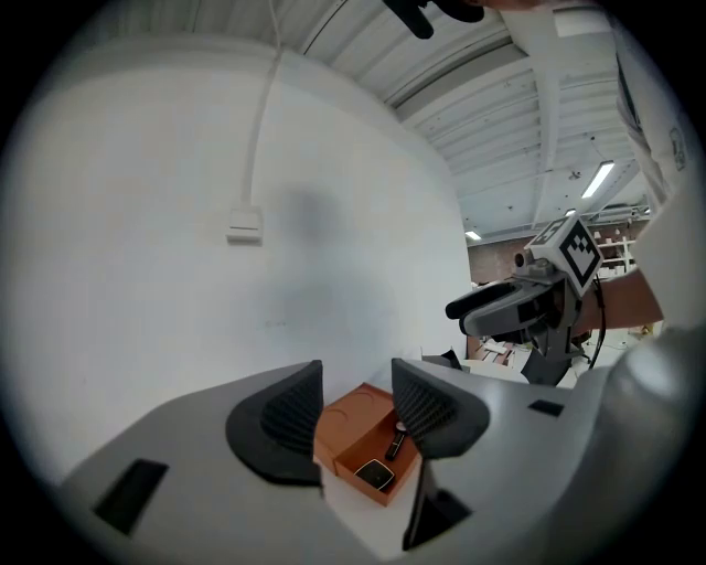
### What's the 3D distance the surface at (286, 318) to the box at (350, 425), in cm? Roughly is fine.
Around 32 centimetres.

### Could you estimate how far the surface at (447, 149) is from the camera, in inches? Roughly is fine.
It's about 57 inches away.

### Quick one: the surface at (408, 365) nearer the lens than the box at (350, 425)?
Yes

